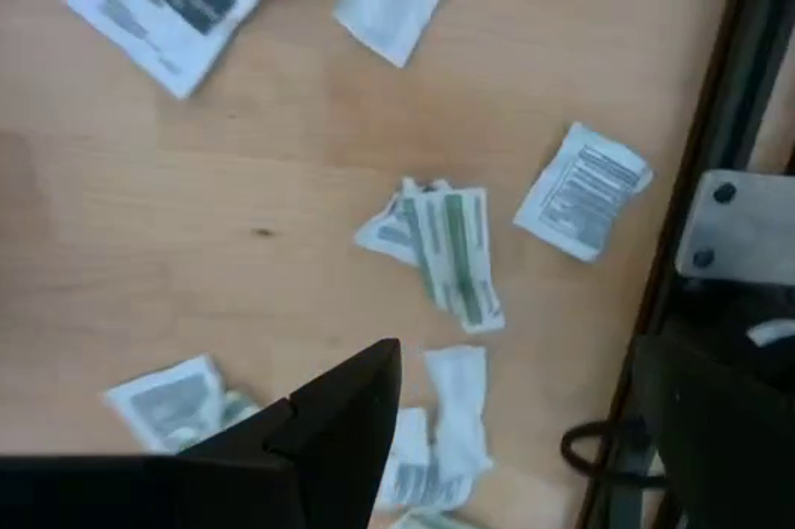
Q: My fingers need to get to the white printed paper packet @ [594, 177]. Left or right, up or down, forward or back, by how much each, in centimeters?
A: right 4.9 cm / up 1.7 cm / forward 13.2 cm
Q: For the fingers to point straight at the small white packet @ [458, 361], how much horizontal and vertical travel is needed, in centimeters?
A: left 1.6 cm / down 8.4 cm
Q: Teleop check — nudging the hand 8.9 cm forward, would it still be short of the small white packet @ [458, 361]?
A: yes
